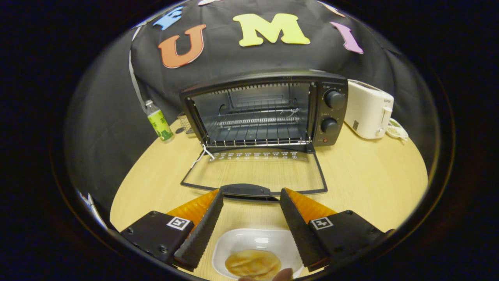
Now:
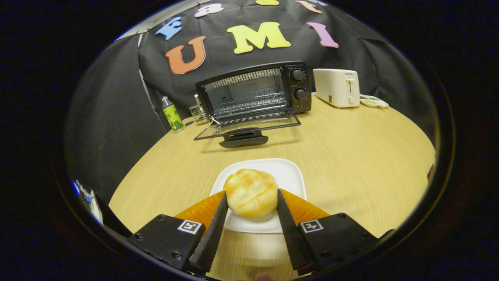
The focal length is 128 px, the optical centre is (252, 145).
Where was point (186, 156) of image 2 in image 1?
[176, 193]
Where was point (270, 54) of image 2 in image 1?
[284, 50]
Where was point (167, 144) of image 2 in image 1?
[155, 162]
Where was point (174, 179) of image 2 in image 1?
hidden
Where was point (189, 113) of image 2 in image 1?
[182, 114]
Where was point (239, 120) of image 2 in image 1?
[240, 148]
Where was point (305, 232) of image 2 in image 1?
on the gripper
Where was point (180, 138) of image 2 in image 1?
[169, 156]
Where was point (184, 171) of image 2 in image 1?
hidden
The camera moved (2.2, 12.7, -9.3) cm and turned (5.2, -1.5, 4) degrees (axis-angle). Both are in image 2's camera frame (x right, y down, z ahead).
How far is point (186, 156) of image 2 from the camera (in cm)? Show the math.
In image 1: (176, 193)
Lens distortion: too large to triangulate
Estimated depth ≈ 32.2 cm
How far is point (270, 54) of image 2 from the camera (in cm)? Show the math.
In image 1: (284, 50)
Lens distortion: too large to triangulate
Estimated depth ≈ 53.0 cm
